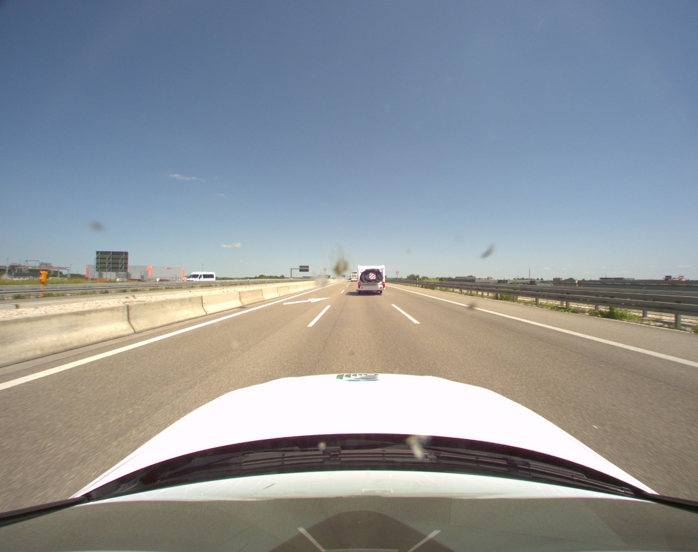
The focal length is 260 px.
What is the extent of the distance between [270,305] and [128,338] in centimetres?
795

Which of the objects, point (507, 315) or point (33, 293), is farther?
point (33, 293)

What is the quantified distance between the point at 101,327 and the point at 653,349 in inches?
490

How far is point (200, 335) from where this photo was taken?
706 cm

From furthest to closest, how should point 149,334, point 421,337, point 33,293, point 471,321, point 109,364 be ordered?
1. point 33,293
2. point 471,321
3. point 149,334
4. point 421,337
5. point 109,364

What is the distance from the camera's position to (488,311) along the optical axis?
1110 centimetres

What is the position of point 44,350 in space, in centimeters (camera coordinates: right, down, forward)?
(-624, 151, 527)

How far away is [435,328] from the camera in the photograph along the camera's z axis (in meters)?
7.67

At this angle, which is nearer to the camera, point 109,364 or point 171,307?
point 109,364

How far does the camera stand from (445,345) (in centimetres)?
575

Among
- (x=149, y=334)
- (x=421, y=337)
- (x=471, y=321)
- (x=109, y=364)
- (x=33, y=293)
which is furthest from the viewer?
(x=33, y=293)

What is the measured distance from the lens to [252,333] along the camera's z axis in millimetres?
7251

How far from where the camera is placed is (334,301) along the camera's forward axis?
16.5 metres

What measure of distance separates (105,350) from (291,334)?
13.0ft

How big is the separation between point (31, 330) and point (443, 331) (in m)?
9.10

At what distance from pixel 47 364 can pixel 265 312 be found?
275 inches

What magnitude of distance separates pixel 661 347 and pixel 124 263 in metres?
57.0

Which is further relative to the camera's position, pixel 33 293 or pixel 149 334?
pixel 33 293

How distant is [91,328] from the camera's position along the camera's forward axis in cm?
633

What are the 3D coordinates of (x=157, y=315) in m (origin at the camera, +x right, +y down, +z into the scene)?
(-6.32, 1.30, 8.39)

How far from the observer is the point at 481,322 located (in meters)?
8.47

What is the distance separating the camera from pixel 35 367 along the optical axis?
15.0ft

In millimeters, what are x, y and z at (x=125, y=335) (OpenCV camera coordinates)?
(-6163, 1626, 7050)
